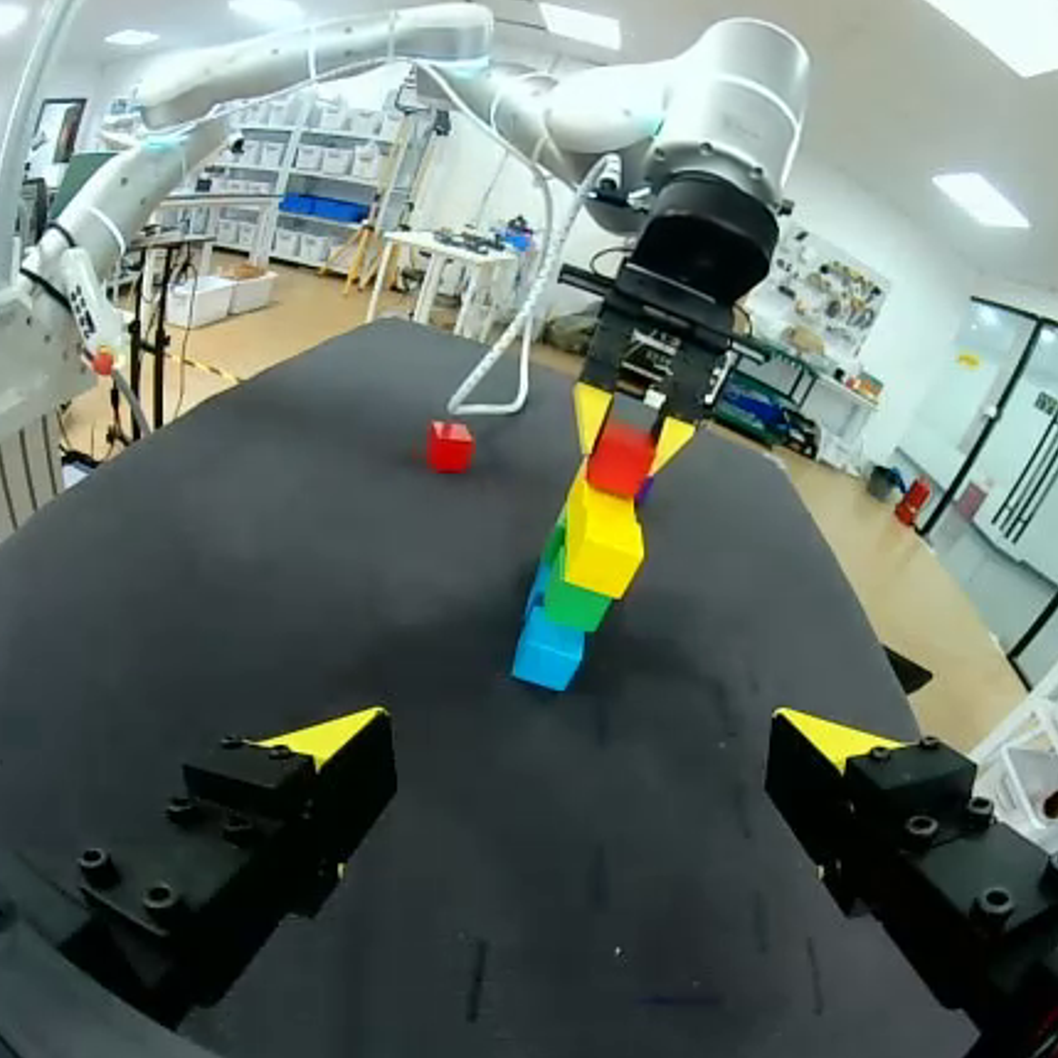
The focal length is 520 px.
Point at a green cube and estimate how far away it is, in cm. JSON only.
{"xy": [575, 607], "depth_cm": 26.8}
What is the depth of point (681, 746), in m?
0.275
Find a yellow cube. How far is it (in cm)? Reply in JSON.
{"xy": [602, 558], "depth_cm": 25.0}
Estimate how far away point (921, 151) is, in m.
2.410
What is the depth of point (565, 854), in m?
0.197
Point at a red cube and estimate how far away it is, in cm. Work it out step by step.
Location: (625, 452)
Endpoints: (609, 492), (633, 428)
Apparent size = sqrt((633 - 609)^2 + (492 - 428)^2) = 68 px
Physical size ≈ 3.8 cm
Depth = focal length * physical size / apparent size = 520 * 3.8 / 68 = 29.1 cm
